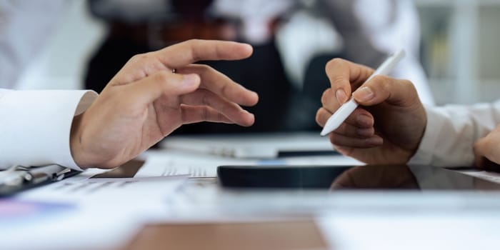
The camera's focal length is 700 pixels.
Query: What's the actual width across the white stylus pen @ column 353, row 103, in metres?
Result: About 0.009 metres.
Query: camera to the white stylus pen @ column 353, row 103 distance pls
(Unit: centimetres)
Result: About 71.8 centimetres.
